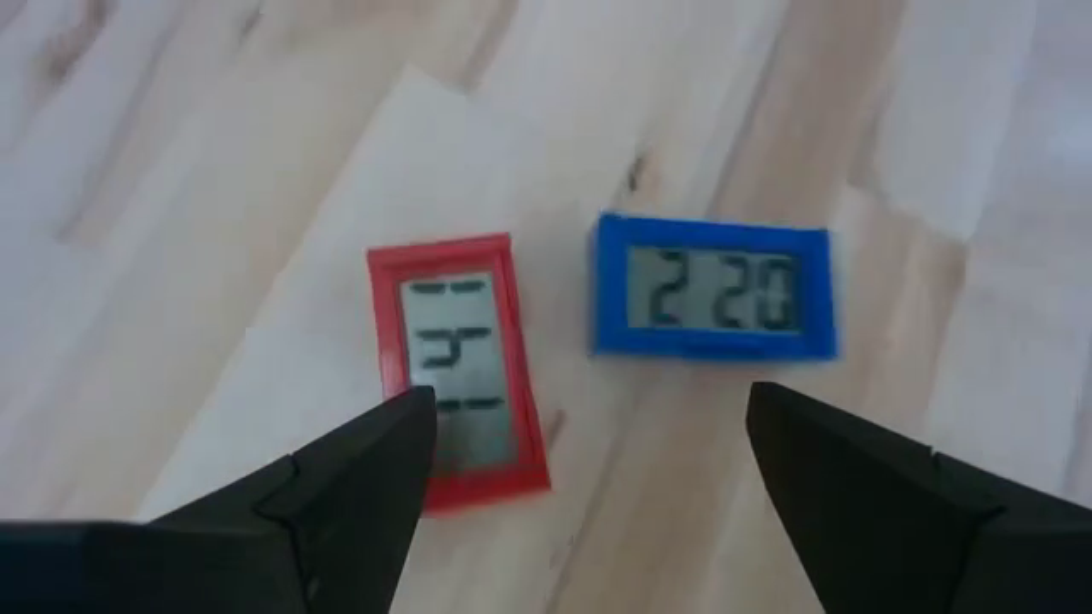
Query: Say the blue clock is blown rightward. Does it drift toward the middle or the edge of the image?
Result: the edge
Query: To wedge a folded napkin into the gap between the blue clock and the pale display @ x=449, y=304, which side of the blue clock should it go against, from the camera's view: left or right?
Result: left
